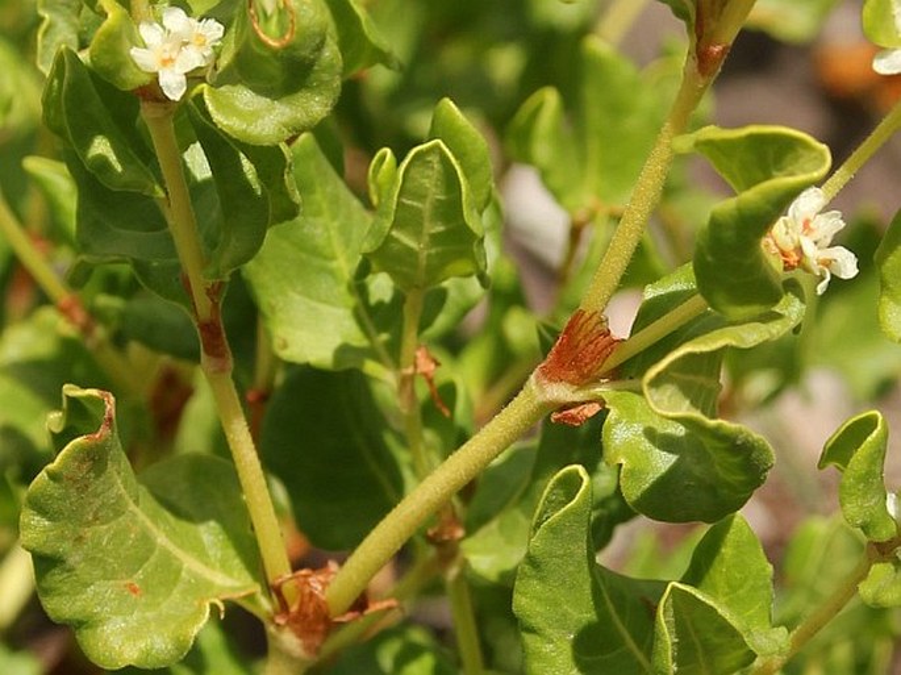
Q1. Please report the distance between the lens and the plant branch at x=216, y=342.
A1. 18.2 centimetres

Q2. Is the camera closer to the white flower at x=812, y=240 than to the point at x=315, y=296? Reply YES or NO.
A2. YES

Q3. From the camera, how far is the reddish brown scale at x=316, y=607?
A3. 18.9 centimetres

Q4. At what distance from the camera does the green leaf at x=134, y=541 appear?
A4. 18.3 centimetres

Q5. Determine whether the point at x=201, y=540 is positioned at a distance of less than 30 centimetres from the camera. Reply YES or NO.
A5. YES

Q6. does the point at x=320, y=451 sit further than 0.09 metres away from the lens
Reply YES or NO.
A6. YES

